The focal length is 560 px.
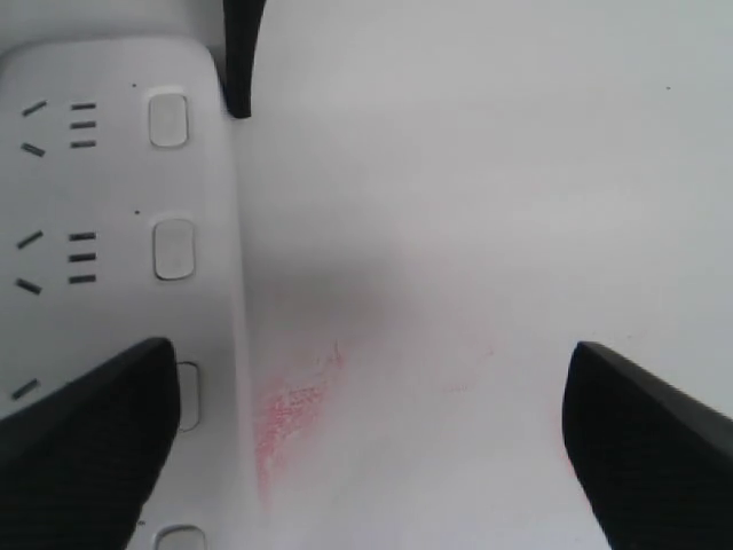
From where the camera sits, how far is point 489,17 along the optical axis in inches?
8.85

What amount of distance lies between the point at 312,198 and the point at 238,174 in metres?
0.03

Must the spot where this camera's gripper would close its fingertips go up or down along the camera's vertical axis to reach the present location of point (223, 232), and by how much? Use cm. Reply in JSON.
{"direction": "up", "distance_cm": 3.9}

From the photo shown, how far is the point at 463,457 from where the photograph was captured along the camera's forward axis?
0.18 meters

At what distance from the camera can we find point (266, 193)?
0.658ft

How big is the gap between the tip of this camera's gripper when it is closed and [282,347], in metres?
0.07

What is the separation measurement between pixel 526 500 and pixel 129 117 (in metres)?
0.17

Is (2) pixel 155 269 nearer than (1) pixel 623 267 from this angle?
Yes

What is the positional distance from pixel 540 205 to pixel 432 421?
0.09 metres

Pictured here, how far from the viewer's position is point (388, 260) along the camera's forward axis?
19.8cm

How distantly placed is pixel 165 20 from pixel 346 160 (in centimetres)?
8.6

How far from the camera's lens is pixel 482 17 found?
22.5 centimetres

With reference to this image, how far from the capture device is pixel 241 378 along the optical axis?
0.17m

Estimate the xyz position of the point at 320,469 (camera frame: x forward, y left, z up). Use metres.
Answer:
(0.180, 0.014, -0.069)

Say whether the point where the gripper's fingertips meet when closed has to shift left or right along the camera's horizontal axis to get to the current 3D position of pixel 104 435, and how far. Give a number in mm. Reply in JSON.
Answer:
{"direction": "left", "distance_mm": 43}

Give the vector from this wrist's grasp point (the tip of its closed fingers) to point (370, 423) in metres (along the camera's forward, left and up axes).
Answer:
(0.065, 0.000, -0.023)

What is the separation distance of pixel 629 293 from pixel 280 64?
15.2cm

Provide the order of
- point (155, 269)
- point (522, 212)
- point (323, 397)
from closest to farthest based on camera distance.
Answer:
point (155, 269), point (323, 397), point (522, 212)

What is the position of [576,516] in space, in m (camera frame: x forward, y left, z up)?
(0.182, -0.067, -0.085)

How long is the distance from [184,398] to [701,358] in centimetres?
17.1

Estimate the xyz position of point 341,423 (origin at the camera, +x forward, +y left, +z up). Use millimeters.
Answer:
(184, 8, -56)

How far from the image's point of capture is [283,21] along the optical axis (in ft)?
0.71

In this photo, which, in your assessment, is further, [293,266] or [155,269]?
[293,266]

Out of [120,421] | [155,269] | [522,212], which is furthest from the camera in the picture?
[522,212]

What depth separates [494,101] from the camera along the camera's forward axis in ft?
0.71

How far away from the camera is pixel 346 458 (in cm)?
18.2
